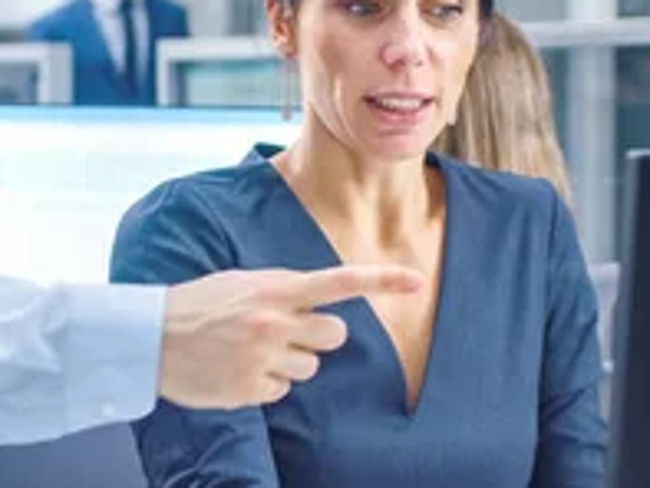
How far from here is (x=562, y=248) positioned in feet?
5.33

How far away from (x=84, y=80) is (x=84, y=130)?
326 centimetres

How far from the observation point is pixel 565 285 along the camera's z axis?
161cm

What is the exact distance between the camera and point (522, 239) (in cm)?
159

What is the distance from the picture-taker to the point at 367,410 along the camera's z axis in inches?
57.6

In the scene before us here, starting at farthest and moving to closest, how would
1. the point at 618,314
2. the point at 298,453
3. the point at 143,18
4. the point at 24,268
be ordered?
the point at 143,18 > the point at 24,268 > the point at 298,453 > the point at 618,314

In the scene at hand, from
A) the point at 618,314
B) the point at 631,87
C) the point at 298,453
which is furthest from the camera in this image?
the point at 631,87

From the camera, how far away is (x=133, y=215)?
1.55m

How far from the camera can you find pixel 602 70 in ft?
12.5

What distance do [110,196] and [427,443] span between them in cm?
98

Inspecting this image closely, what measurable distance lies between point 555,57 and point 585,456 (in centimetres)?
306

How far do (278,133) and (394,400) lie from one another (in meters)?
0.86

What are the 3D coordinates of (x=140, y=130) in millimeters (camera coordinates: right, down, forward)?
(-220, -136, 2338)

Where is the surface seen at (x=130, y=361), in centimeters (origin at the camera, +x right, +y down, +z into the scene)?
(-10, 6, 99)

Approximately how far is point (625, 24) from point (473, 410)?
123cm

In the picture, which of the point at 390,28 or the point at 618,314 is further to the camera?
the point at 390,28

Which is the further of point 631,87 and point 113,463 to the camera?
point 631,87

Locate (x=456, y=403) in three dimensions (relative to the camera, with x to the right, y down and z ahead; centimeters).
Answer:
(10, 12, 148)

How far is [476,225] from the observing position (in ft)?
5.17

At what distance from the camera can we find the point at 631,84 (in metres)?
3.56

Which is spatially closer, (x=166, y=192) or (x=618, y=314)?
(x=618, y=314)

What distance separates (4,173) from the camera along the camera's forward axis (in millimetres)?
2414

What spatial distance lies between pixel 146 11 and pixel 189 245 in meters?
4.30
